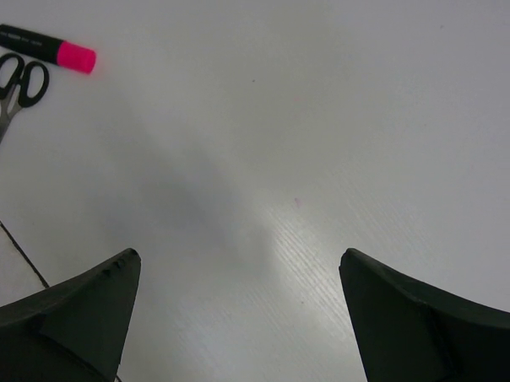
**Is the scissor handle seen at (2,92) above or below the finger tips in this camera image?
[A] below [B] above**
[B] above

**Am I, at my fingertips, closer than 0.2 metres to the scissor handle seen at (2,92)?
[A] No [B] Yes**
[A] No

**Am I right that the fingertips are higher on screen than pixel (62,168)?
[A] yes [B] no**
[B] no

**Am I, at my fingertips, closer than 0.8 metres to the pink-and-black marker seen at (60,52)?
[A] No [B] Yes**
[B] Yes

